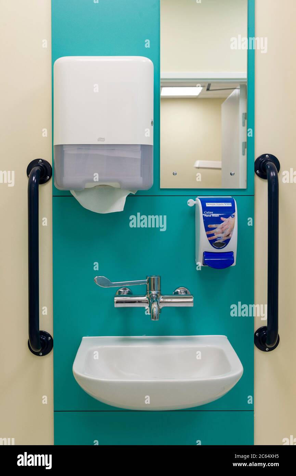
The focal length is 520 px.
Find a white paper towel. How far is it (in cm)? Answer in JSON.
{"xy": [102, 198], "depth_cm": 178.3}
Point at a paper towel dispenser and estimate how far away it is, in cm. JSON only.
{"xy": [103, 122], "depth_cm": 168.1}
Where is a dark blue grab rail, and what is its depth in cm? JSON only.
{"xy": [271, 329], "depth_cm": 173.8}
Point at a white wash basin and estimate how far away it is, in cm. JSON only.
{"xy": [157, 370], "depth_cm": 179.8}
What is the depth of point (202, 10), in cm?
181.9
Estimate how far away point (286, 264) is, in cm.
186.6
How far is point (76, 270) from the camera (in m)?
1.855
